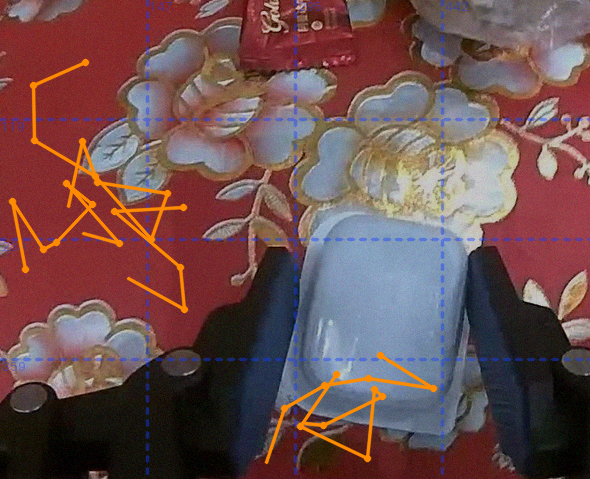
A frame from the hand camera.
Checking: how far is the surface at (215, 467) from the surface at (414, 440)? 6 cm
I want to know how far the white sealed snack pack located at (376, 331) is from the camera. 12 cm
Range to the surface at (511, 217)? 13 cm
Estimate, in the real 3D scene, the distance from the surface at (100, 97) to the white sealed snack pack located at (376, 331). 11 cm
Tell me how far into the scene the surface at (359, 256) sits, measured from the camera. 12 cm
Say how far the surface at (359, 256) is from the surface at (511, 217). 5 cm
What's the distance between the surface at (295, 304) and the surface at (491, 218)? 6 cm
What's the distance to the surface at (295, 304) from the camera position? 12 cm
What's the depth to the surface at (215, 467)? 7 cm
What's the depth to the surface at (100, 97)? 16 cm
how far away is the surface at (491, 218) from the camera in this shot 14 cm
